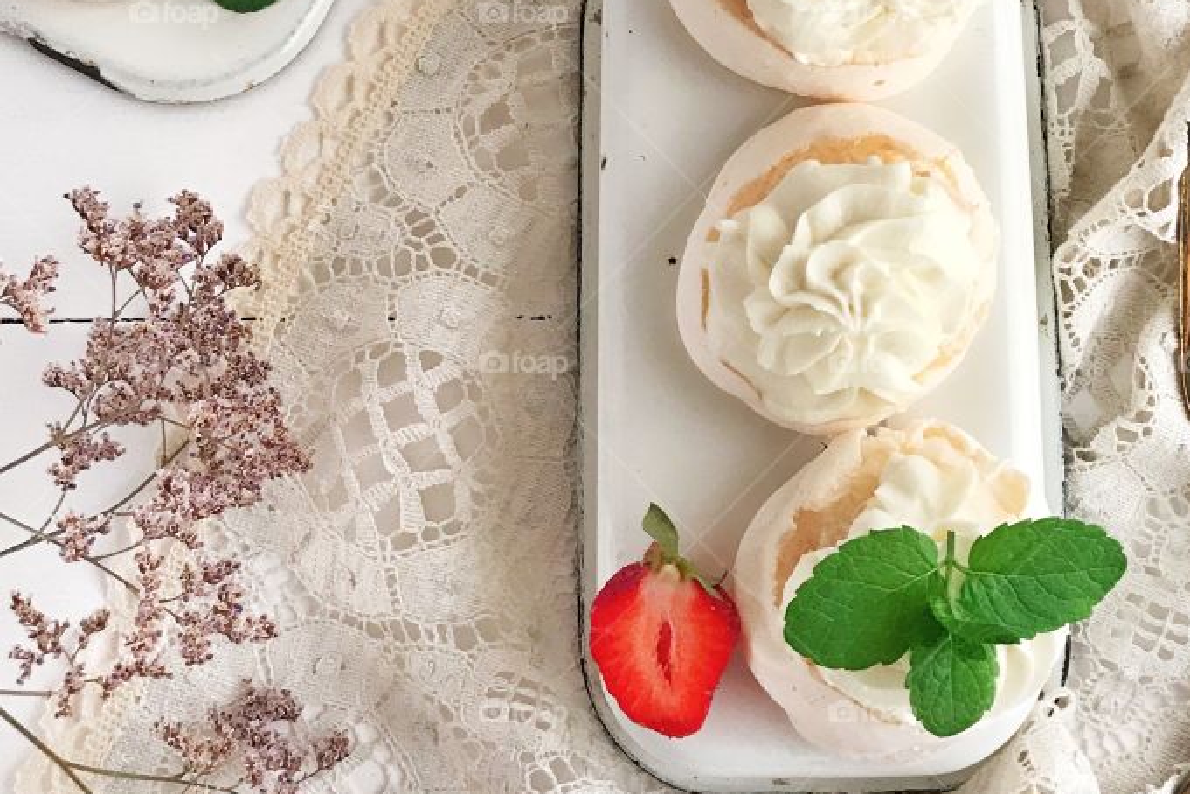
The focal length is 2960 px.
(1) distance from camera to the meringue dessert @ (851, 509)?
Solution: That's 53.2 centimeters.
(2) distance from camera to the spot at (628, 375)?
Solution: That's 55.6 centimeters.
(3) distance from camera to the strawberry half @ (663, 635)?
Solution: That's 53.0 centimeters.
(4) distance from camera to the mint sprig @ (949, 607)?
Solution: That's 51.0 centimeters.
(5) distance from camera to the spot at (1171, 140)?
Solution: That's 57.6 centimeters.
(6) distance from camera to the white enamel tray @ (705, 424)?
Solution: That's 55.4 centimeters.
